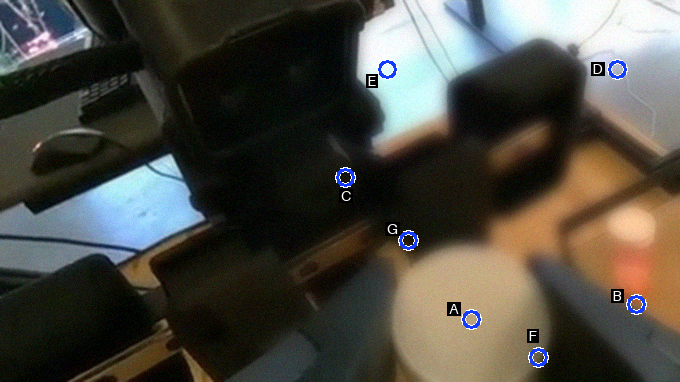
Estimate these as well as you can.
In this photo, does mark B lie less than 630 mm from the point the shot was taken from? Yes
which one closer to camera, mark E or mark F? Going with mark F.
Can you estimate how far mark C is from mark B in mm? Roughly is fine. Somewhere around 275 mm.
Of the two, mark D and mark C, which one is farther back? Mark D.
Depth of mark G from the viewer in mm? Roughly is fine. 154 mm, roughly.
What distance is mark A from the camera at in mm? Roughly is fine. Roughly 89 mm.
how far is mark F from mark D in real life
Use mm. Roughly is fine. Somewhere around 2293 mm.
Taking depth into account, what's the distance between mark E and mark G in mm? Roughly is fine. 2565 mm or so.
